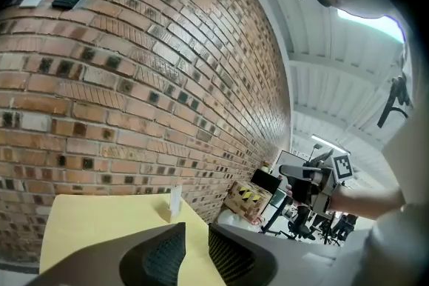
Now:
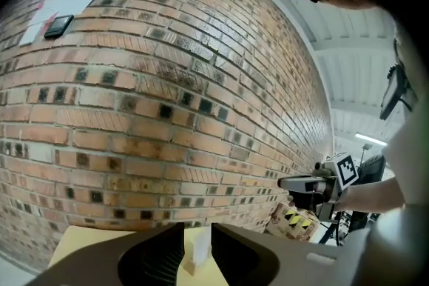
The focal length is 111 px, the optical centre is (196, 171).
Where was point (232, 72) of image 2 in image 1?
[207, 73]
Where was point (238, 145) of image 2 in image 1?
[203, 129]
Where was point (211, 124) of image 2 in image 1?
[185, 111]
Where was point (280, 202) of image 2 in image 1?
[235, 181]
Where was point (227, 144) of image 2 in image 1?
[195, 127]
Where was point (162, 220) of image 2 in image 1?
[141, 185]
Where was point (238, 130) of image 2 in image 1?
[204, 118]
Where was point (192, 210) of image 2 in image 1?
[165, 178]
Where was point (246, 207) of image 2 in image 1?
[207, 180]
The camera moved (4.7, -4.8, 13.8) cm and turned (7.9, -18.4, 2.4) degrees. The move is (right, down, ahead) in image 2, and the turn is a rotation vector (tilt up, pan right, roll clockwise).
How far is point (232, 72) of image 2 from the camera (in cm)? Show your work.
Match in image 1: (207, 73)
Lens distortion: too large to triangulate
Depth by eye ≈ 33.3 cm
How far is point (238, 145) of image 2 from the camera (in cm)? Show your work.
Match in image 1: (203, 129)
Lens distortion: small
Without the rotation = (203, 129) rotated by (-7.9, 18.4, -2.4) degrees = (238, 142)
Disparity in y = 142 - 145 = -3 px, too small to triangulate
Depth by eye ≈ 45.7 cm
